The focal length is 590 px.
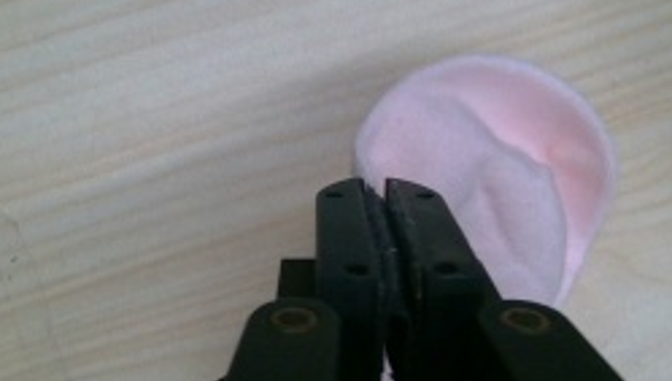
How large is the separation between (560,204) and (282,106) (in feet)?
0.247

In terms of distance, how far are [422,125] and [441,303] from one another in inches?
2.66

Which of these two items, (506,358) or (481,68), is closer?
(506,358)

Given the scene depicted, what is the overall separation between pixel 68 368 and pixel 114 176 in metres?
0.052

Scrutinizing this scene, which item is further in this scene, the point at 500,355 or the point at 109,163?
the point at 109,163

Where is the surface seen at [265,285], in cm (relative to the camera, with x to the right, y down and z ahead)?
(-1.9, 2.5, 15.6)

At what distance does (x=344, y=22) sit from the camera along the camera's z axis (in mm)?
161

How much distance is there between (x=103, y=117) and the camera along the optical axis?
15.8 cm

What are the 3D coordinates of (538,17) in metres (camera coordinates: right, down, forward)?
(0.056, -0.048, 0.163)

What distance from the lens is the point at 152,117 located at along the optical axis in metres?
0.158

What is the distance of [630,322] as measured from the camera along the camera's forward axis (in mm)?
157

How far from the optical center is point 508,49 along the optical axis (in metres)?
0.162

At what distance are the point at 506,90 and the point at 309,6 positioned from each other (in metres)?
0.058

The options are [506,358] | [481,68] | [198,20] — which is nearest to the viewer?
[506,358]

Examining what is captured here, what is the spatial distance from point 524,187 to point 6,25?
143 millimetres

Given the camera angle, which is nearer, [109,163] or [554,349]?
[554,349]

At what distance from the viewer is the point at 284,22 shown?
0.528ft

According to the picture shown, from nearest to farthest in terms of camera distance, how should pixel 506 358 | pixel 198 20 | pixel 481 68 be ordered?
pixel 506 358 < pixel 481 68 < pixel 198 20

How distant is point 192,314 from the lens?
0.507 feet

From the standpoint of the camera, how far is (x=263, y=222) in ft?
0.514

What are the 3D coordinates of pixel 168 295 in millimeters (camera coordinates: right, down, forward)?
(-45, 28, 155)

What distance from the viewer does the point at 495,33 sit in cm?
16.2

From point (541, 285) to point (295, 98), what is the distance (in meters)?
0.078
